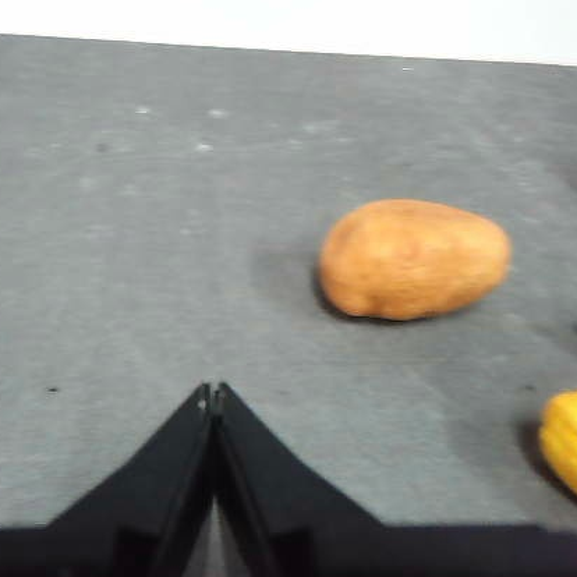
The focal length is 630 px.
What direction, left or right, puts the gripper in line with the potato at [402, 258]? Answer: right
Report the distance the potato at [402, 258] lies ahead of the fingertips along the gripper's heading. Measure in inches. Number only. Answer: 6.5
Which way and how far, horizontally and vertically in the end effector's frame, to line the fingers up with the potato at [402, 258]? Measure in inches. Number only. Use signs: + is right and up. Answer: (3.5, -0.9)
